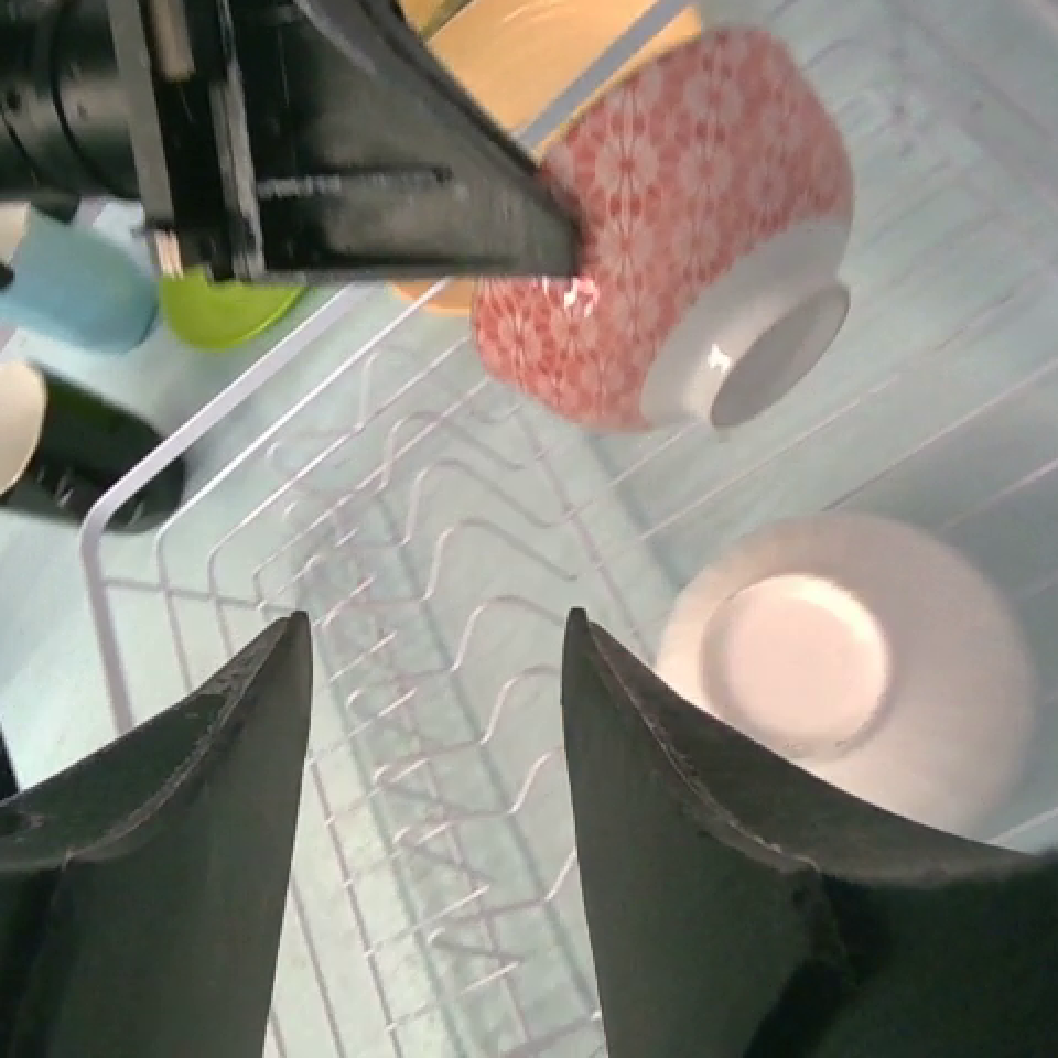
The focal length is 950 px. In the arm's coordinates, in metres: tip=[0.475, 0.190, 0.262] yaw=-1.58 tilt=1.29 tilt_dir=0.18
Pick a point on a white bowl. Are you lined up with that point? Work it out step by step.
White bowl: pixel (843, 633)
Going straight down, the gripper lands at: (811, 769)
Error right in the image ~ 0.033 m
Error up in the image ~ 0.027 m
Image right, in the arm's axes = (cos(yaw), sin(yaw)) = (cos(-1.58), sin(-1.58)) = (-0.009, -1.000)
Image up, in the arm's axes = (-sin(yaw), cos(yaw)) = (1.000, -0.009)
Move = error right * image right + error up * image up = 0.033 * (-0.009, -1.000) + 0.027 * (1.000, -0.009) = (0.027, -0.033) m
Goal = tip + move = (0.475, 0.190) + (0.027, -0.033) = (0.502, 0.157) m
Distance to move = sqrt(0.027**2 + (-0.033)**2) = 0.043 m
Lined up (within 0.02 m)? 0.043 >= 0.02, so no
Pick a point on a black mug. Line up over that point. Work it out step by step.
Black mug: pixel (49, 441)
Going straight down, the gripper lands at: (811, 769)
Error right in the image ~ -0.341 m
Error up in the image ~ 0.177 m
Image right, in the arm's axes = (cos(yaw), sin(yaw)) = (cos(-1.58), sin(-1.58)) = (-0.009, -1.000)
Image up, in the arm's axes = (-sin(yaw), cos(yaw)) = (1.000, -0.009)
Move = error right * image right + error up * image up = -0.341 * (-0.009, -1.000) + 0.177 * (1.000, -0.009) = (0.180, 0.339) m
Goal = tip + move = (0.475, 0.190) + (0.180, 0.339) = (0.655, 0.529) m
Distance to move = sqrt(0.180**2 + 0.339**2) = 0.384 m
Lined up to begin with (within 0.02 m)? 0.384 >= 0.02, so no
